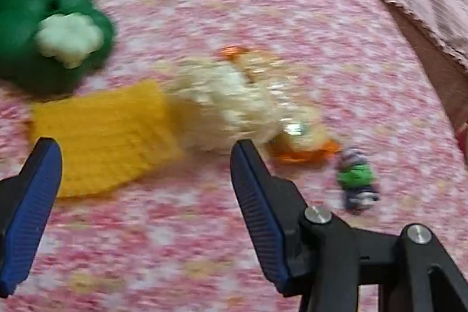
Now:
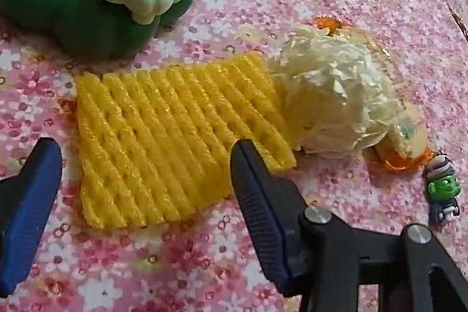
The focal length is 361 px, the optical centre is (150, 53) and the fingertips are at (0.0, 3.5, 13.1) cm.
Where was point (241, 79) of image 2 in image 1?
[140, 100]
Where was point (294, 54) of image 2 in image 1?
[180, 79]
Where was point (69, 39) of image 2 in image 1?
[27, 81]
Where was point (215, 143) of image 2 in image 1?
[123, 144]
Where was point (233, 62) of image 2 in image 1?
[138, 89]
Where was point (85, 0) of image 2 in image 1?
[34, 55]
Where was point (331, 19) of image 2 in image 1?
[238, 47]
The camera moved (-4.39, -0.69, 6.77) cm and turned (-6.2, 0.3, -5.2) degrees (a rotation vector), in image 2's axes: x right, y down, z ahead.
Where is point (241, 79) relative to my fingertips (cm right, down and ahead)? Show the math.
In image 1: (140, 100)
Lens distortion: small
Without the rotation = (140, 100) rotated by (6.2, -0.3, 5.2) degrees = (136, 60)
Parallax in x = 136 − 241 = -105 px
Pixels from centre = 136 − 150 = -14 px
Depth = (focal length × move right − pixels from centre × move ahead) / parallax = (361 × (-4.39) − (-14) × 6.77) / (-105) = (-1584.79 − (-94.78)) / (-105) = -1490.01 / (-105) = 14.2 cm
Right of the camera = (x − centre x) × depth / focal length = (241 − 150) × 14.2 / 361 = 3.6 cm
Down from the camera = (y − centre y) × depth / focal length = (79 − 53) × 14.2 / 361 = 1.0 cm
From the fingertips = (right, down, depth) − fingertips = (3.6, 1.0, 14.2) − (0.0, 3.5, 13.1) = (3.6, -2.5, 1.1) cm
Between the fingers? no
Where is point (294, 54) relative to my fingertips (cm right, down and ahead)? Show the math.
In image 1: (180, 79)
Lens distortion: small
Without the rotation = (180, 79) rotated by (6.2, -0.3, 5.2) degrees = (177, 42)
Parallax in x = 177 − 294 = -117 px
Pixels from centre = 177 − 150 = 27 px
Depth = (focal length × move right − pixels from centre × move ahead) / parallax = (361 × (-4.39) − 27 × 6.77) / (-117) = (-1584.79 − 182.79) / (-117) = -1767.58 / (-117) = 15.1 cm
Right of the camera ≈ 6.3 cm
Down from the camera ≈ 0.1 cm
From the fingertips = (right, down, depth) − fingertips = (6.3, 0.1, 15.1) − (0.0, 3.5, 13.1) = (6.3, -3.4, 2.0) cm
Between the fingers? no
